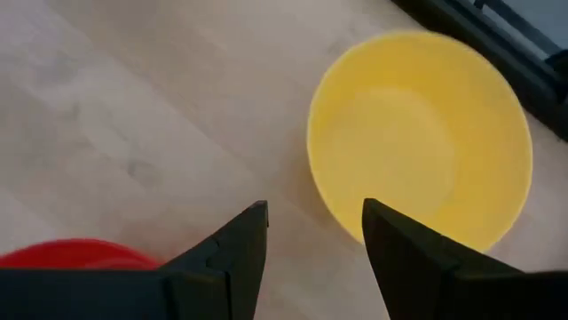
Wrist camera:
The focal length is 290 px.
- point column 323, row 118 depth estimate: 17.3 cm
- measured distance point column 323, row 118 to point column 39, row 64: 17.2 cm
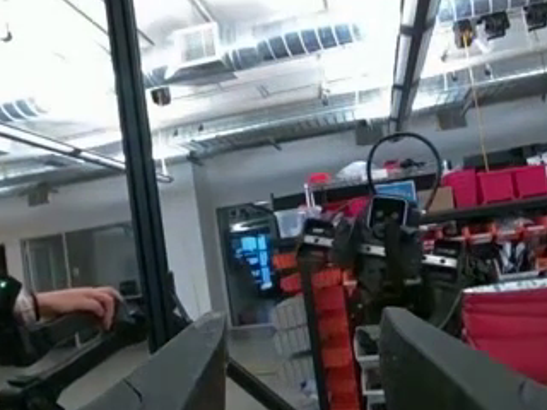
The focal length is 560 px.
- point column 58, row 221 depth estimate: 483.2 cm
- measured distance point column 105, row 142 to point column 346, row 393: 322.7 cm
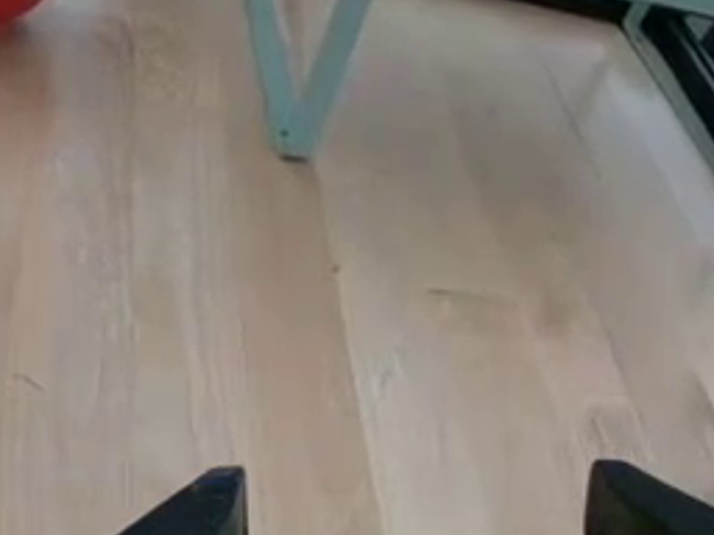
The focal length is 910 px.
- point column 712, row 199 depth estimate: 58.2 cm
- measured distance point column 101, row 291 to point column 667, row 321: 29.0 cm
